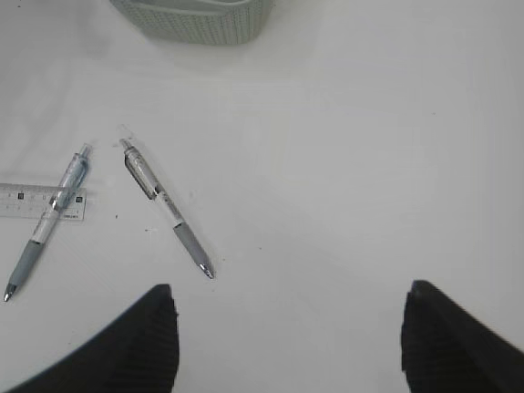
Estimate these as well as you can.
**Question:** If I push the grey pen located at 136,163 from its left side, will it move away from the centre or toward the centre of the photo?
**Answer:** Toward the centre.

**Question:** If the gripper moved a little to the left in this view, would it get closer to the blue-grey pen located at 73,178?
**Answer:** Yes.

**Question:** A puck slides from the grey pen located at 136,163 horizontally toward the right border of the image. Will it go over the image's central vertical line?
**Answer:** Yes.

